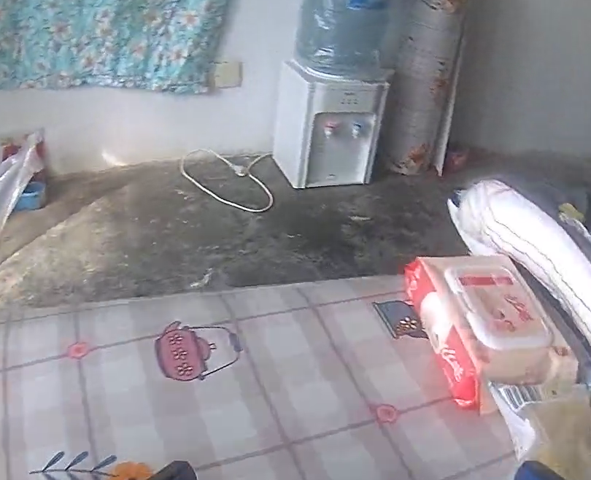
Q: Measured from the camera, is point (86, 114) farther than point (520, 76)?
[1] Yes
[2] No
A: 2
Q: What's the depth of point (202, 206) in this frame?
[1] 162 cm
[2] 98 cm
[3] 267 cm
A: 1
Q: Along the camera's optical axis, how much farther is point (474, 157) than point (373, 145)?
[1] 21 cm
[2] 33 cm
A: 2
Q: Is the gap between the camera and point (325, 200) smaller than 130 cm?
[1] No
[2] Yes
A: 1
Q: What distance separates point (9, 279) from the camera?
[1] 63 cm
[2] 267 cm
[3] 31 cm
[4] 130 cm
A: 4
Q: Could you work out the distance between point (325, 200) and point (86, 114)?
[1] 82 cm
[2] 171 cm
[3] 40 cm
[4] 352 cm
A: 1
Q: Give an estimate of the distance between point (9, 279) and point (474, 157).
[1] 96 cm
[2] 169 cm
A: 2
